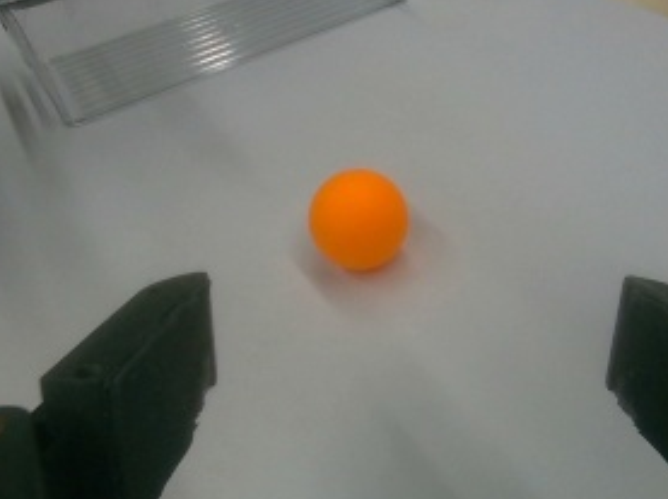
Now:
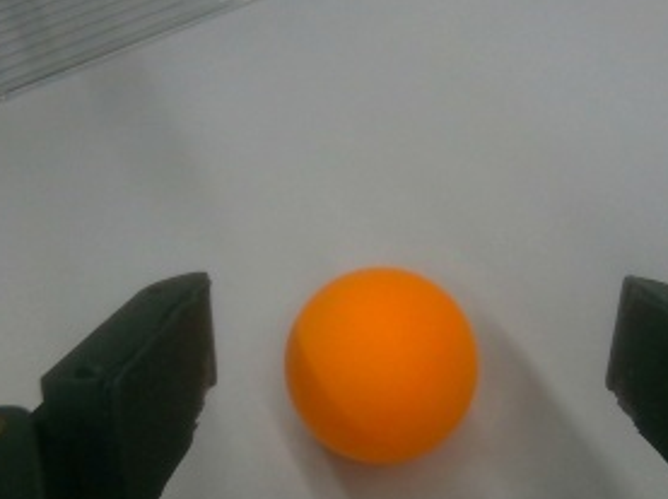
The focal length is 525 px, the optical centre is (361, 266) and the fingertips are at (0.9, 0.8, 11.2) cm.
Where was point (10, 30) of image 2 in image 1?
[91, 79]
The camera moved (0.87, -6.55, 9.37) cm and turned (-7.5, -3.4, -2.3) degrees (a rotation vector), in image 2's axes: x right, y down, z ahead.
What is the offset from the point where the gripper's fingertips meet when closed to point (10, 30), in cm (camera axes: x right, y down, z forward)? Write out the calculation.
Match in image 1: (91, 79)
Lens distortion: small
Without the rotation = (91, 79) rotated by (7.5, 3.4, 2.3) degrees = (124, -7)
Disparity in x = 124 - 10 = 114 px
Pixels from centre = 124 - 361 = -237 px
Depth = (focal length × move right - pixels from centre × move ahead) / disparity = (525 × 0.87 - (-237) × 9.37) / 114 = (456.75 - (-2220.69)) / 114 = 2677.44 / 114 = 23.5 cm
Right of the camera ≈ -15.9 cm
Down from the camera ≈ -10.7 cm
From the fingertips = (right, down, depth) - fingertips = (-15.9, -10.7, 23.5) - (0.9, 0.8, 11.2) = (-16.8, -11.5, 12.3) cm
Would the fingertips close on that exact spot? no
